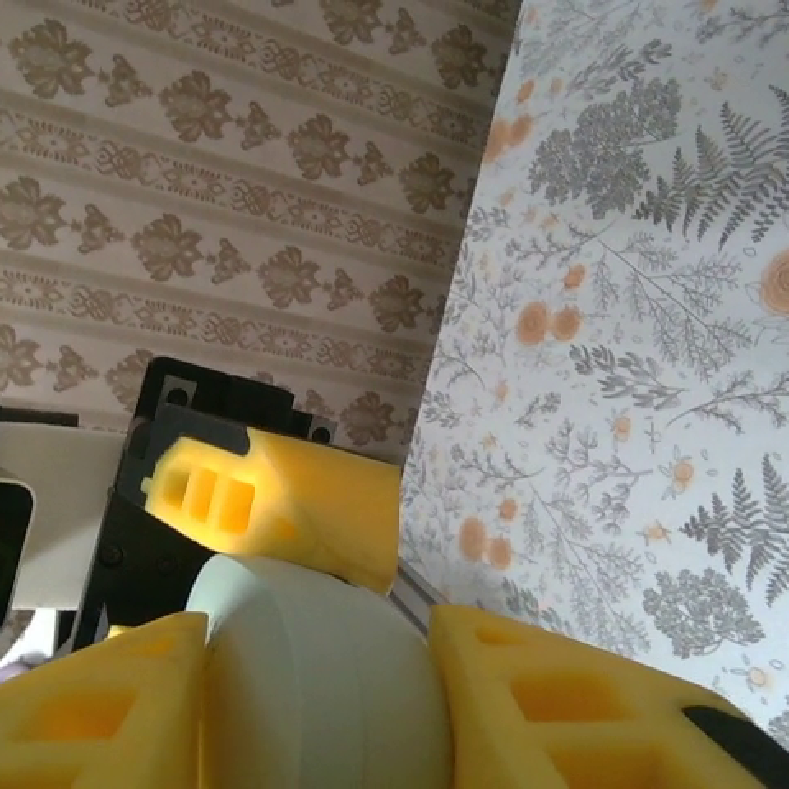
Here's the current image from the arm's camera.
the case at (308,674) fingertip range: 2.2 cm
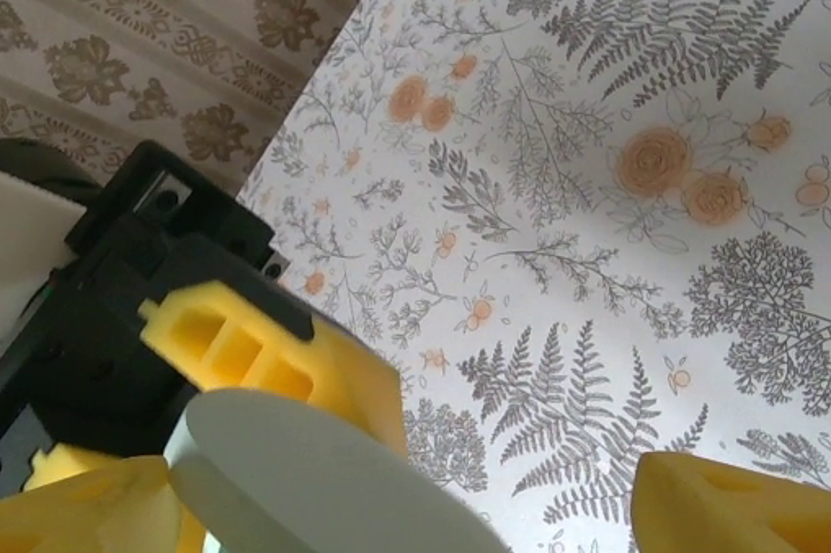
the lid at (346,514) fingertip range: 1.0 cm
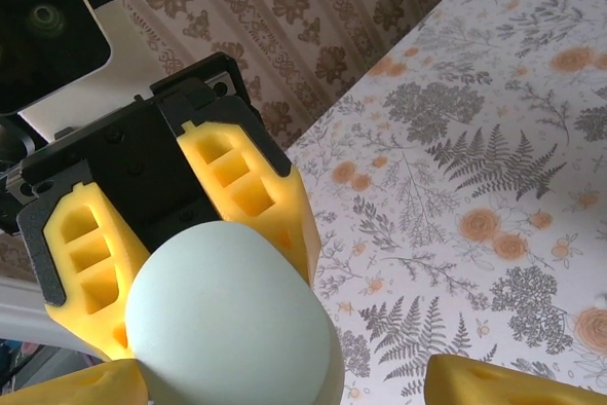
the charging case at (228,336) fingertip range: 2.1 cm
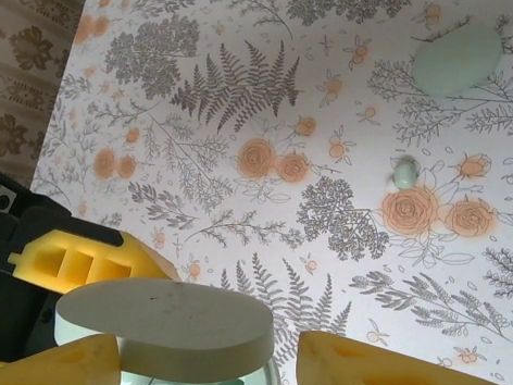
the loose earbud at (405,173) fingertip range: 28.4 cm
